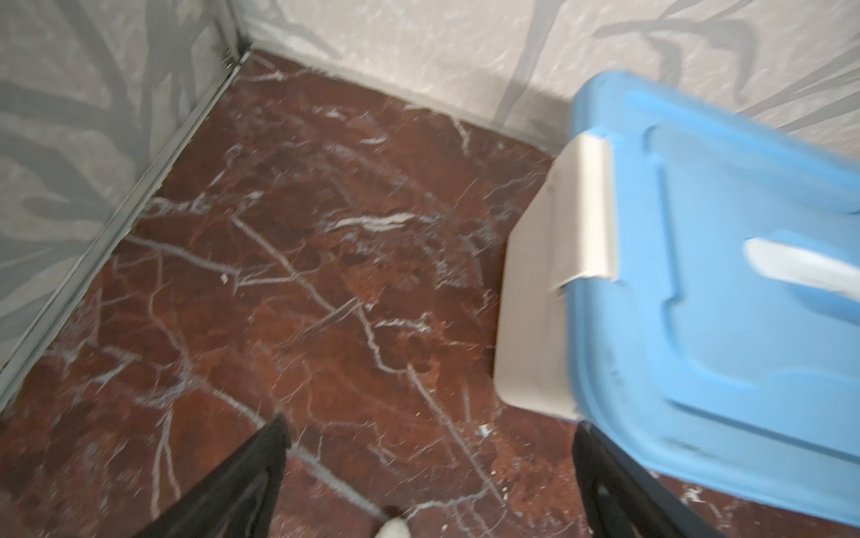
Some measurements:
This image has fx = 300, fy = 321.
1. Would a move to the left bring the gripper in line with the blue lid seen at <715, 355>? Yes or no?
No
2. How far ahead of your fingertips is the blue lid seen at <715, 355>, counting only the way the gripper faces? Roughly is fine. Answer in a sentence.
The along-axis distance from the fingertips to the blue lid seen at <715, 355> works out to 0.05 meters.
